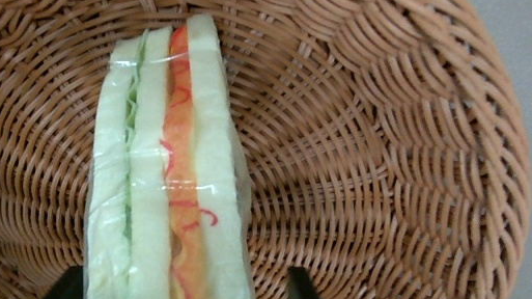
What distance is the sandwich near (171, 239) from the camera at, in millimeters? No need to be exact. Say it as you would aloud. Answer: One hundred twenty-one millimetres
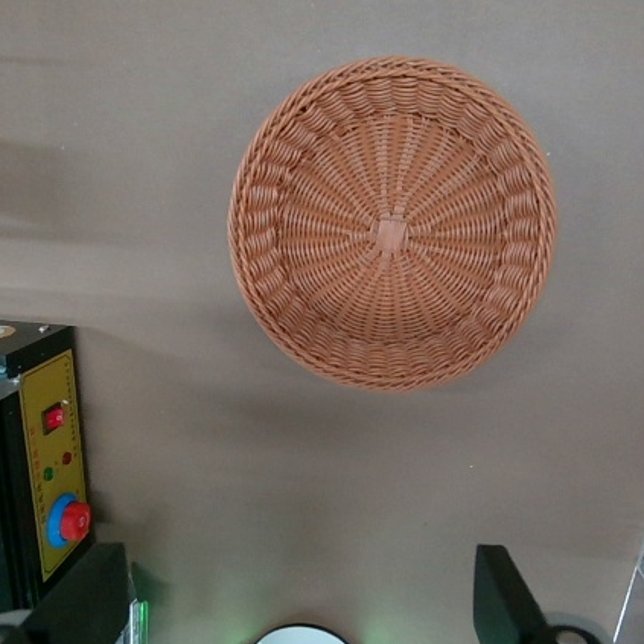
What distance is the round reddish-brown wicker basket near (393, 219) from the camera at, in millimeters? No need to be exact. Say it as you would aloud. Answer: Five hundred sixty-six millimetres
